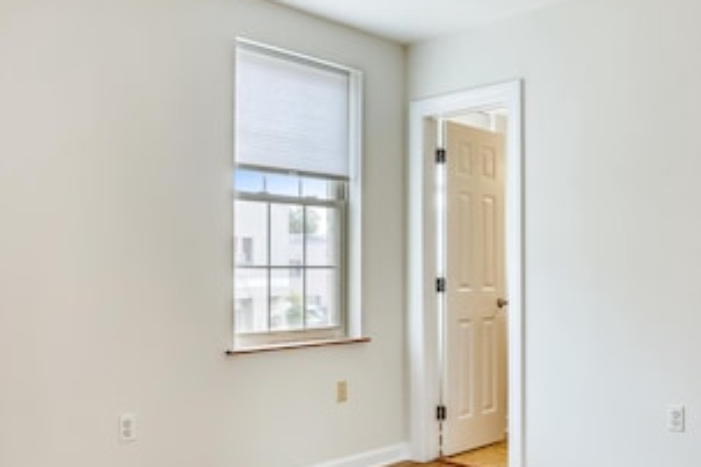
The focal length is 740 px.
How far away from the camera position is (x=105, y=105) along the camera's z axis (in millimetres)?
3310

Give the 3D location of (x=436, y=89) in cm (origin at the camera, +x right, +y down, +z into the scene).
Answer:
(52, -83, 431)

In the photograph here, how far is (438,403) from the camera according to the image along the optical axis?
4363mm

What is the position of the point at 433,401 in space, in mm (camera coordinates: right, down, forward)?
(513, 1010, 4349)

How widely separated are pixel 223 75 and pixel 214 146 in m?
0.35

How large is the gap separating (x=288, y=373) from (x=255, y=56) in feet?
5.25

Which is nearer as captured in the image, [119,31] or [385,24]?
[119,31]

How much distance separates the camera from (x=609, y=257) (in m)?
3.41

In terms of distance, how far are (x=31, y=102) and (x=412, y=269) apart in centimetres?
215

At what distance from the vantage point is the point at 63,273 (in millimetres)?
3162

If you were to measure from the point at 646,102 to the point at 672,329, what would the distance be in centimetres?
105

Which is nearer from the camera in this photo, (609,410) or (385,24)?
(609,410)

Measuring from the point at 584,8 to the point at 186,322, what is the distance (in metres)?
2.42

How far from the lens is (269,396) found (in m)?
3.74

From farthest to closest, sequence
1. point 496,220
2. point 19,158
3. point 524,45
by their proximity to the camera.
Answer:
1. point 496,220
2. point 524,45
3. point 19,158

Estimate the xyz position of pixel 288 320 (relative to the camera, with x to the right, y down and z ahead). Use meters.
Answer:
(-0.31, 0.46, 3.93)

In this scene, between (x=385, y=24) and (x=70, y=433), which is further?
(x=385, y=24)

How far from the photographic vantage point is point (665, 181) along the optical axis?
127 inches

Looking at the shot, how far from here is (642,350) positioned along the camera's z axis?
3.26 metres

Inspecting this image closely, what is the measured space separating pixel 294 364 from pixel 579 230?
5.25 feet

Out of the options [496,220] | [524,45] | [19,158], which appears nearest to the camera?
[19,158]

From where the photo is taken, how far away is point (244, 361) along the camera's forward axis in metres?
3.67

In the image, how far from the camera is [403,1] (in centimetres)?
375
